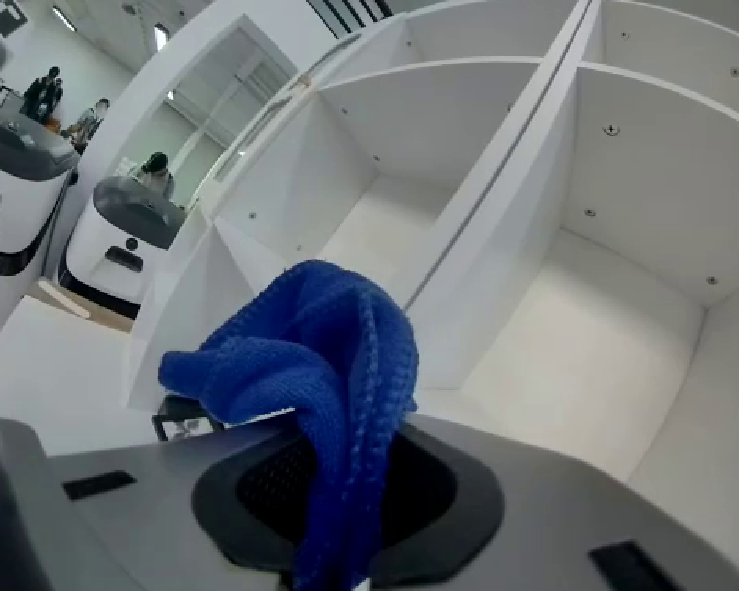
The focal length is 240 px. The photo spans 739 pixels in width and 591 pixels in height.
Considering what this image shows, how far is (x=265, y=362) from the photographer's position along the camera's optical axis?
8.5cm

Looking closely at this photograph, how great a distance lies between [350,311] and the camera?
0.095 metres

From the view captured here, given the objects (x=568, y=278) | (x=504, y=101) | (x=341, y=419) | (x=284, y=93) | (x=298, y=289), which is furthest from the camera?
(x=284, y=93)

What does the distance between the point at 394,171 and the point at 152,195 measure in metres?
1.155

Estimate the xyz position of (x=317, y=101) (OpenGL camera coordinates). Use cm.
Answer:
(-9.4, 37.2, -37.1)

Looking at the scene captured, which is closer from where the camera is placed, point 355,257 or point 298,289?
point 298,289

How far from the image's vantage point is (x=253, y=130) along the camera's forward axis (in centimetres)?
47.5

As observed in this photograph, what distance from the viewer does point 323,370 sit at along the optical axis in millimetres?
85

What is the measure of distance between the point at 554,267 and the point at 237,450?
1.305ft

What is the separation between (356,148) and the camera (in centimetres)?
47.3

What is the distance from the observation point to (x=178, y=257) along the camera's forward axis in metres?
0.552

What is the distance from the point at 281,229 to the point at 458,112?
1.237 ft

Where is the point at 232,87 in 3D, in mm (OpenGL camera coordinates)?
(-1614, 2544, -2051)

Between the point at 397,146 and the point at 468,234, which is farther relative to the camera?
the point at 397,146

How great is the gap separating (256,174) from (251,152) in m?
0.042

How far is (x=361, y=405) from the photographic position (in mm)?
73

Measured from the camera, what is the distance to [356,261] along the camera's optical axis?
0.484 metres

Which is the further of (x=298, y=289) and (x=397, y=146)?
(x=397, y=146)

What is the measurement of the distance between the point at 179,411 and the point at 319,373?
0.606m

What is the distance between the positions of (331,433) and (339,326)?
0.041 metres

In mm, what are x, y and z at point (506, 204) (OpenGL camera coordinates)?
(73, 48, -113)

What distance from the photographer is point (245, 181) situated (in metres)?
0.370

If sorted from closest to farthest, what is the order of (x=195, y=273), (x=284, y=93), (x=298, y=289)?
(x=298, y=289)
(x=195, y=273)
(x=284, y=93)
